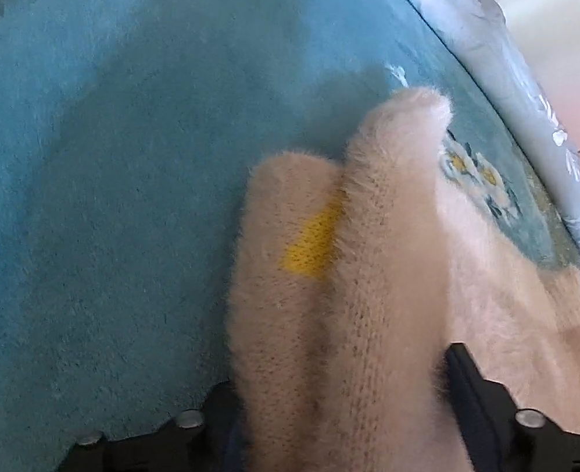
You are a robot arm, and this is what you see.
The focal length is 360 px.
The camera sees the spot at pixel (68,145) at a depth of 10.2cm.
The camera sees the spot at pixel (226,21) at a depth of 17.1cm.
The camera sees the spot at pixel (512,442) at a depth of 6.1cm.
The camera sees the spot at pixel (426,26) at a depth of 42.8cm.
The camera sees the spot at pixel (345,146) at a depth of 19.5cm.
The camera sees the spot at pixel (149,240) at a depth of 11.0cm.
